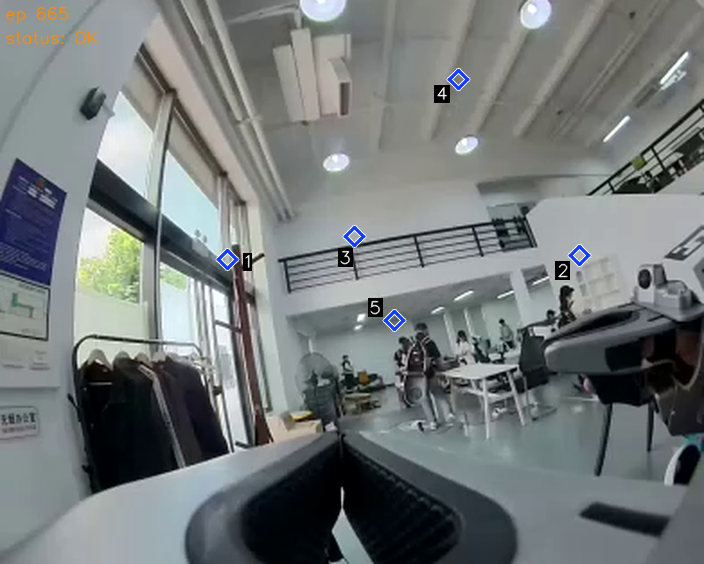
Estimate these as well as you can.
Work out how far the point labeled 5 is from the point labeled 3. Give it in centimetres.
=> 220 centimeters
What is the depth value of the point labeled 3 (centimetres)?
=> 600 centimeters
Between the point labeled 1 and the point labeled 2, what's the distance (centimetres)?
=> 652 centimeters
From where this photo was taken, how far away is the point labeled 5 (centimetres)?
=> 641 centimeters
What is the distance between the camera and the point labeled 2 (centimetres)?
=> 469 centimeters
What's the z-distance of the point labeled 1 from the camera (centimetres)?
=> 369 centimeters
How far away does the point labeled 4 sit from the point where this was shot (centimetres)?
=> 478 centimeters
